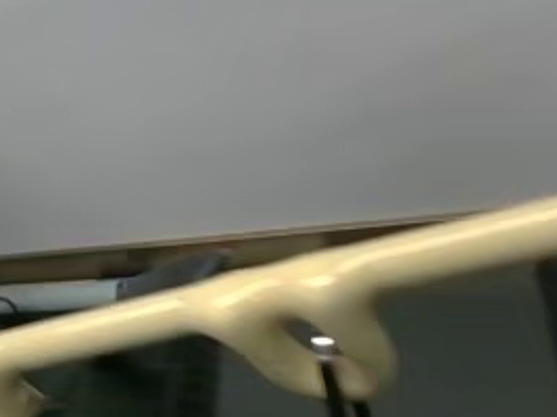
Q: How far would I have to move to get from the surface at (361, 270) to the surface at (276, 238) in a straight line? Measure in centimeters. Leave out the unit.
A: 105.7
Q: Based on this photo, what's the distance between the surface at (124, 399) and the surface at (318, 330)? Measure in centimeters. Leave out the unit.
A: 1.8
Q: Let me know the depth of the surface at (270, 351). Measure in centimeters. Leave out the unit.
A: 7.4
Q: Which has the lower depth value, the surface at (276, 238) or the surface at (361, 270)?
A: surface at (361, 270)
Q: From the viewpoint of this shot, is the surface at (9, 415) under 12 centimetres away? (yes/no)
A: yes
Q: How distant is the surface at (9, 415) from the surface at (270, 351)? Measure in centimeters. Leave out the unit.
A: 2.9
